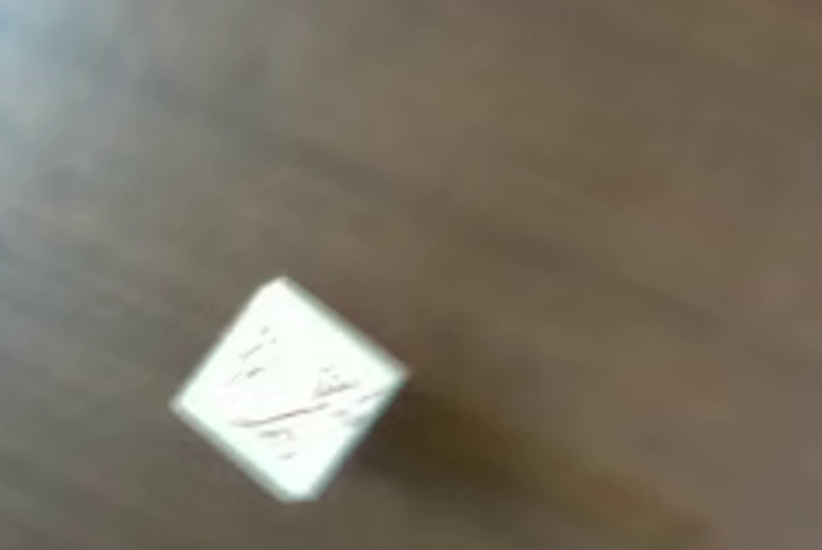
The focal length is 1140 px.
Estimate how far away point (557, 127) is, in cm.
29.6
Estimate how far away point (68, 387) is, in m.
0.304
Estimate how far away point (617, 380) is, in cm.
28.8
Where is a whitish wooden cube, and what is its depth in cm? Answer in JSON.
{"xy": [281, 401], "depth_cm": 20.8}
